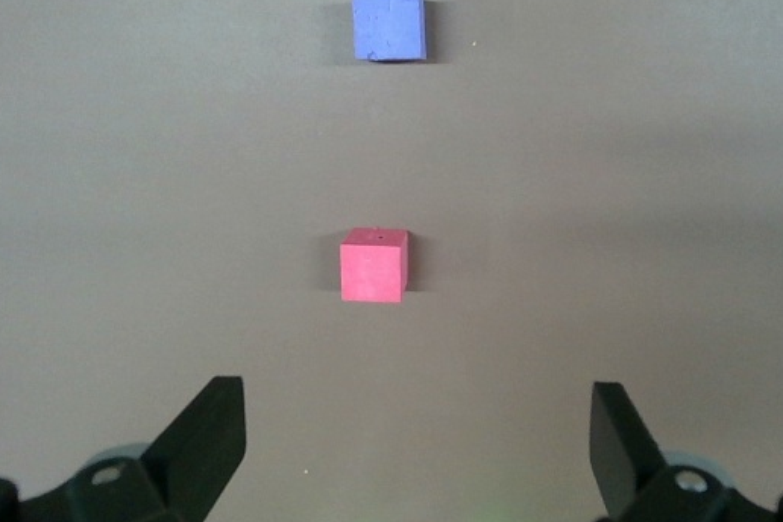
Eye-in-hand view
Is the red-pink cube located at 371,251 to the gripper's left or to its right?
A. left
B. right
A. left
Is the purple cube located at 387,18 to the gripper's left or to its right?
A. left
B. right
A. left
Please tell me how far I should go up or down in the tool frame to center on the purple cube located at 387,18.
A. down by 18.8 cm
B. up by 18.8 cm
B. up by 18.8 cm
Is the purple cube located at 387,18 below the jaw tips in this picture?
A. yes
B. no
B. no
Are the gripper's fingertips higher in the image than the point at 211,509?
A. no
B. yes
B. yes
